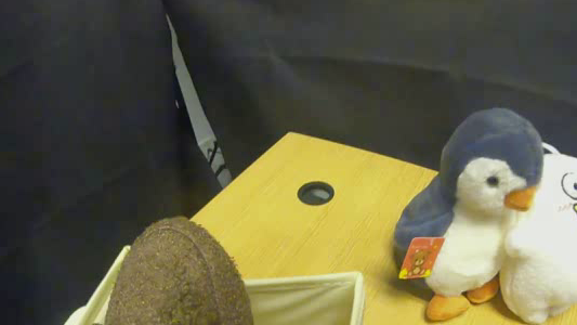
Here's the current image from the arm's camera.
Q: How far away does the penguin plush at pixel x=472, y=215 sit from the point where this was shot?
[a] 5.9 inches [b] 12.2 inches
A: b
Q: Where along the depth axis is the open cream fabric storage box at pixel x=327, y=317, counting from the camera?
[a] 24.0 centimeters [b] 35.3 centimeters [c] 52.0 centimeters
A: a
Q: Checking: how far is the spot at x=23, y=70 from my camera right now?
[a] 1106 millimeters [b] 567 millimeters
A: b
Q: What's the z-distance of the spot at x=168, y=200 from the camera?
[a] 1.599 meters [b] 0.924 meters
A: b
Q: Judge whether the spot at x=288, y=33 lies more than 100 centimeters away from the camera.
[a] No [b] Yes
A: a
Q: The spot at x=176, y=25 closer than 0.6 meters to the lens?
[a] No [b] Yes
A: a
